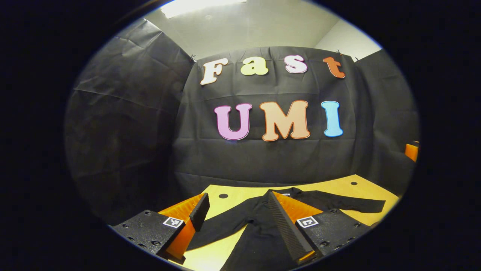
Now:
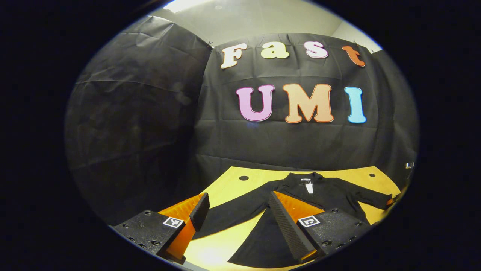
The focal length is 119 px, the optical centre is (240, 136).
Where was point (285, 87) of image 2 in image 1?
[262, 105]
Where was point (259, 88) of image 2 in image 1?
[237, 106]
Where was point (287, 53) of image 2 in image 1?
[266, 69]
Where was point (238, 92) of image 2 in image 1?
[216, 110]
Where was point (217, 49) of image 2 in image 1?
[199, 63]
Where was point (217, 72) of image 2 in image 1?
[196, 89]
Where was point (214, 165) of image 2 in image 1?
[194, 183]
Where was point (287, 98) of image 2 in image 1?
[264, 116]
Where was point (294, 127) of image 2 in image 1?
[271, 144]
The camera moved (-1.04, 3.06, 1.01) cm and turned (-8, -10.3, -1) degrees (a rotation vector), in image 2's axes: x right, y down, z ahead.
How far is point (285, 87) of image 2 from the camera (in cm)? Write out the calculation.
Same point in image 1: (262, 105)
Lens distortion: too large to triangulate
Depth by eye ≈ 74.2 cm
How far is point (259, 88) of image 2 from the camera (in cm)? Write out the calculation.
Same point in image 1: (237, 106)
Lens distortion: too large to triangulate
Depth by eye ≈ 82.8 cm
